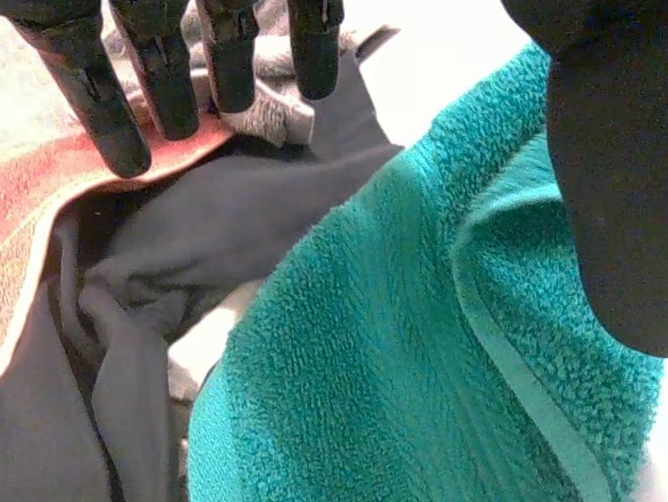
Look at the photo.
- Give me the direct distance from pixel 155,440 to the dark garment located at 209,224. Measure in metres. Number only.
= 0.106
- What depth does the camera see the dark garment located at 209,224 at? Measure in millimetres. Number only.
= 258
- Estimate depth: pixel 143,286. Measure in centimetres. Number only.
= 25.5
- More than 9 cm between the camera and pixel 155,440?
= Yes.
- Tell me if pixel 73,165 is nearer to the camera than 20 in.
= Yes.
